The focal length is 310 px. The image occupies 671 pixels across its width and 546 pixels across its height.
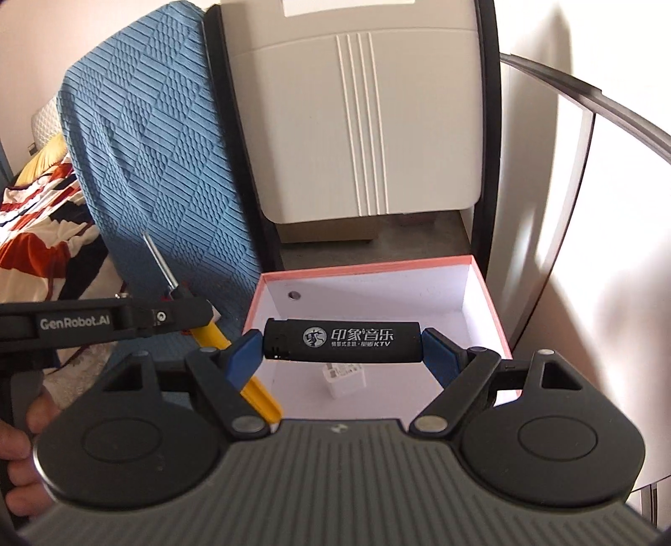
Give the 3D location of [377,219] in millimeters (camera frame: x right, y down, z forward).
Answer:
(155, -149, 1217)

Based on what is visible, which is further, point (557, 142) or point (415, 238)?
point (415, 238)

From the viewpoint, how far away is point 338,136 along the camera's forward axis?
1.176 ft

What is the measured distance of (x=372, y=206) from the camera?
0.408 meters

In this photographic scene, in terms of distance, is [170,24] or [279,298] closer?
[170,24]

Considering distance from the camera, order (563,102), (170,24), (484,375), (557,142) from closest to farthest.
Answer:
(484,375), (170,24), (563,102), (557,142)

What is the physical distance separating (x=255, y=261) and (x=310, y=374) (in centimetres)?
19.1

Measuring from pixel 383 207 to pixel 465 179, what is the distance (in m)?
0.117

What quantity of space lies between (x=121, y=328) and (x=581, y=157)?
480 mm

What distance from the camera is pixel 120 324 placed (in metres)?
0.117

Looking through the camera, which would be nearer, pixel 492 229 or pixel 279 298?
pixel 492 229

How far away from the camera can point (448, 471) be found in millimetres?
42

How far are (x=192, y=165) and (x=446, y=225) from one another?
1132 mm

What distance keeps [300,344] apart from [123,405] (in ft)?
0.298

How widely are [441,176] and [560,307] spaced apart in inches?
11.00

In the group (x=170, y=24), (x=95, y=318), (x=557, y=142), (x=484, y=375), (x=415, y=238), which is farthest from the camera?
(x=415, y=238)

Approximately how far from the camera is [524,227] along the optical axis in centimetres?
50.2

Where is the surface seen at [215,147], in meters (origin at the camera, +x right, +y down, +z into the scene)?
(-0.161, -0.145, 0.368)

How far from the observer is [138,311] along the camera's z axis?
0.423 feet

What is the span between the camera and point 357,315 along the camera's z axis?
494 mm

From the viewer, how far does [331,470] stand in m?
0.044

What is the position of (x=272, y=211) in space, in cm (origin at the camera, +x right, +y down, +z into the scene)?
(-9.0, -6.4, 42.0)

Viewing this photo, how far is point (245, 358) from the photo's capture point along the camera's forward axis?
107 mm
